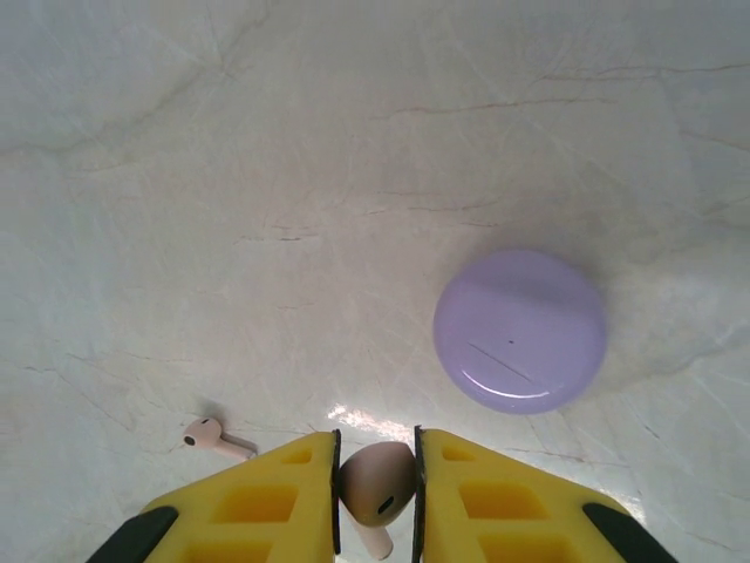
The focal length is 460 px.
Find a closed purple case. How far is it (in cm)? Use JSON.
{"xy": [520, 331], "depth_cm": 12.9}
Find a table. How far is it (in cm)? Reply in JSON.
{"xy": [293, 176], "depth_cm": 17.2}
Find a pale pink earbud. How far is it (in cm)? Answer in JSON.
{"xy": [377, 483], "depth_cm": 8.5}
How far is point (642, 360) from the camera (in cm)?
13.6
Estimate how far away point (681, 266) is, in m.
0.128
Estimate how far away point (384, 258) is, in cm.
16.3
